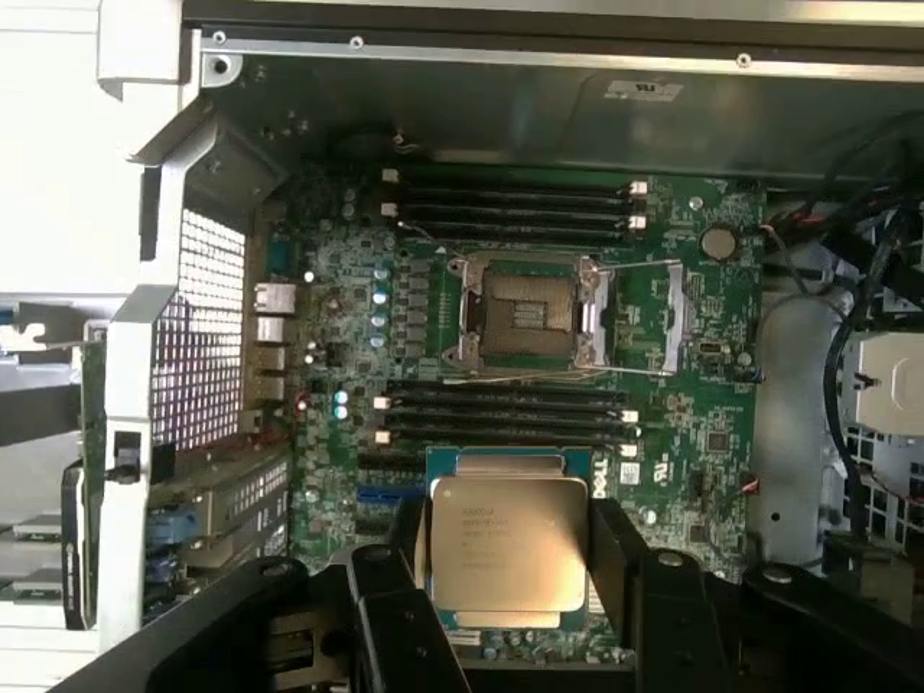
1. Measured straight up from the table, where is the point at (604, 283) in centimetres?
about 2.8cm
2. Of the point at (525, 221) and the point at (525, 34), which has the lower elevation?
the point at (525, 221)
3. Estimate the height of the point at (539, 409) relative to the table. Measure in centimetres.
about 1.5cm
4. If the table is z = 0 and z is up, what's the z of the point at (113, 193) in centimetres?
about 0.0cm
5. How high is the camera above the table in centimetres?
about 36.9cm
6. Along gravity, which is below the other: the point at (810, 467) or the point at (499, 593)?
the point at (810, 467)
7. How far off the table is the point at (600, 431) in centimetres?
about 1.6cm
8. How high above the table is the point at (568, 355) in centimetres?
about 1.5cm
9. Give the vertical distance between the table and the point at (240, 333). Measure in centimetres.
about 5.5cm
